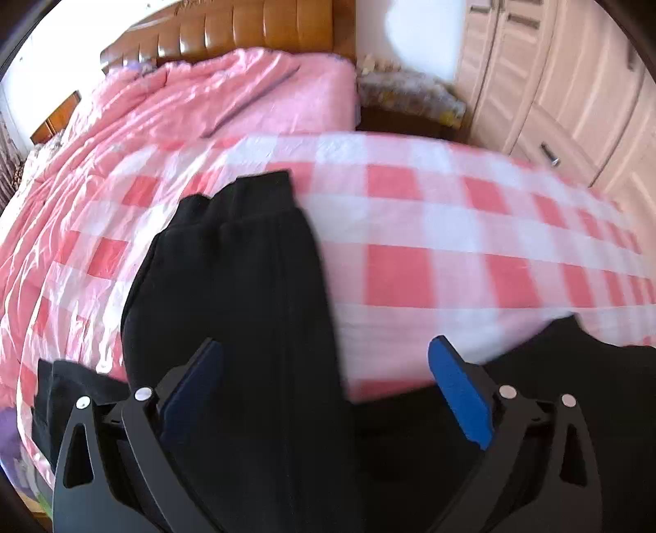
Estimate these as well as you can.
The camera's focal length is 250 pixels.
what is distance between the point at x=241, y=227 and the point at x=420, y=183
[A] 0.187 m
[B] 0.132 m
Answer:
A
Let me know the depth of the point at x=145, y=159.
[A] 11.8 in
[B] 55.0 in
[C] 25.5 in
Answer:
A
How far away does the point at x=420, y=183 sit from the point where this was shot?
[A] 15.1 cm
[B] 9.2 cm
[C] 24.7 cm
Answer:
C
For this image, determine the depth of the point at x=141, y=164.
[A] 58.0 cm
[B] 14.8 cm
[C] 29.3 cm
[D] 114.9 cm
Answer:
C
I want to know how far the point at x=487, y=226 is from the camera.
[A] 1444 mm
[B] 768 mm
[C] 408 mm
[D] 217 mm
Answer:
D
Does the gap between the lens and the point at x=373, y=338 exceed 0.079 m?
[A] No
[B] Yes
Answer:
B
